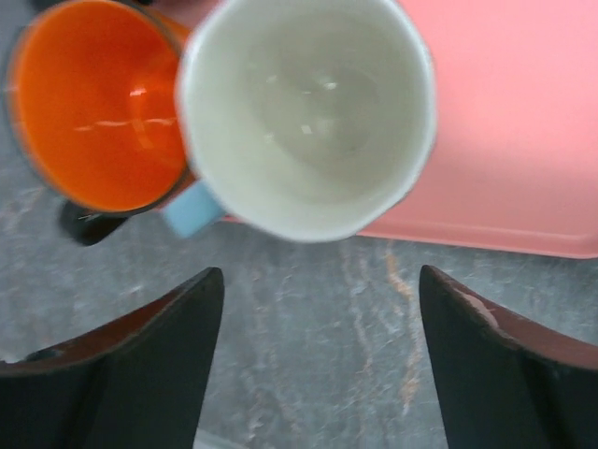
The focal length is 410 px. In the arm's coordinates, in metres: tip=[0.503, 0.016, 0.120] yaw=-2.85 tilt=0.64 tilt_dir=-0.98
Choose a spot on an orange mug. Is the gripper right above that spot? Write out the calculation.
Orange mug: at (99, 47)
Where the gripper would land: (359, 210)
Gap right in the image ≈ -0.117 m
Gap up in the image ≈ 0.089 m
Image right, in the arm's axes = (cos(yaw), sin(yaw)) = (cos(-2.85), sin(-2.85)) = (-0.958, -0.287)
Image up, in the arm's axes = (-sin(yaw), cos(yaw)) = (0.287, -0.958)
Move = gap right × image right + gap up × image up = -0.117 × (-0.958, -0.287) + 0.089 × (0.287, -0.958) = (0.138, -0.052) m
New position = tip + move = (0.503, 0.016) + (0.138, -0.052) = (0.641, -0.036) m
Distance to move = √(0.138² + (-0.052)²) = 0.147 m
Lined up (within 0.02 m)? 0.147 ≥ 0.02, so no
